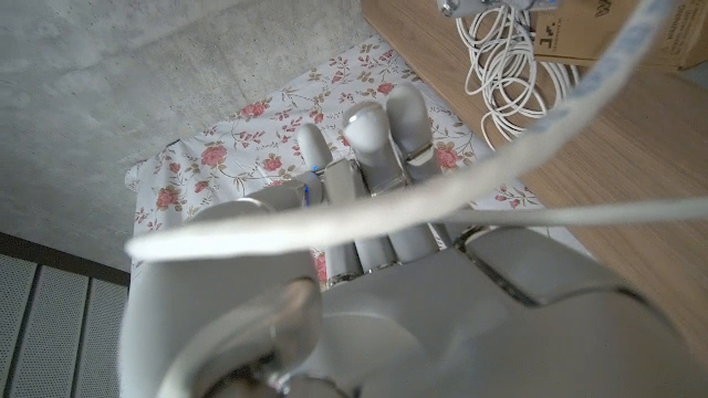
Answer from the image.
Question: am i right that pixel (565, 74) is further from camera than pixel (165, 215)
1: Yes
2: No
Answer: 2: No

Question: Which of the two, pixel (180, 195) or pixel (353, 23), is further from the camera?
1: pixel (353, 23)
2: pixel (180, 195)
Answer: 1: pixel (353, 23)

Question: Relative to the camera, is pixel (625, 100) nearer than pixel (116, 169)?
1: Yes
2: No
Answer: 1: Yes

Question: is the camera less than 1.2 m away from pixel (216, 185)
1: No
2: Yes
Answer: 2: Yes

